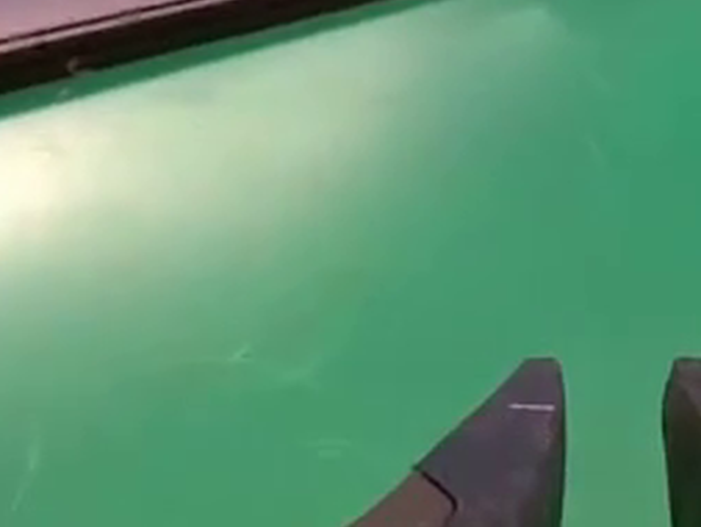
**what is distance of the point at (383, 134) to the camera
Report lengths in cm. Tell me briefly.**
39.0 centimeters or so.

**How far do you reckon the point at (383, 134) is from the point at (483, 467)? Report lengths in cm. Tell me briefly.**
Approximately 32.4 centimeters.

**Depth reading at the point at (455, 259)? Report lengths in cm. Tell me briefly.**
32.0 centimeters or so.

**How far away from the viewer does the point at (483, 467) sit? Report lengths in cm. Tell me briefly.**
Its depth is about 7.4 centimeters.

